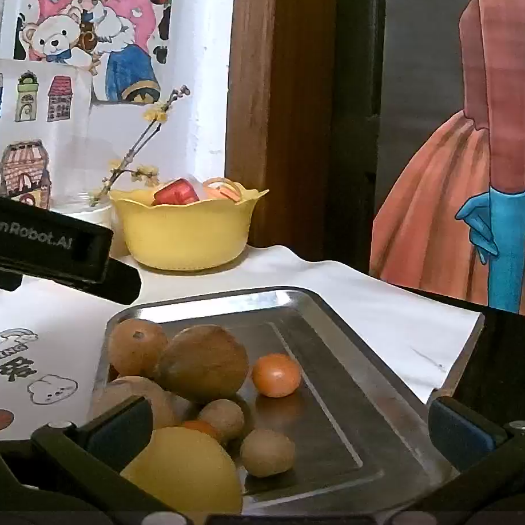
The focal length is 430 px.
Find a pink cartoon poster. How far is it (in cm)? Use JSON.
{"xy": [96, 12], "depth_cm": 44.9}
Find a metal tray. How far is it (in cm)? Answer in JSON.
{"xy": [357, 425], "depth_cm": 26.1}
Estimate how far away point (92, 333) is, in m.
0.376
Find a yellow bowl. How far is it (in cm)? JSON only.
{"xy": [204, 234], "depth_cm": 51.1}
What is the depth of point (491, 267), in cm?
71.5
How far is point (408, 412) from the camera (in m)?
0.251
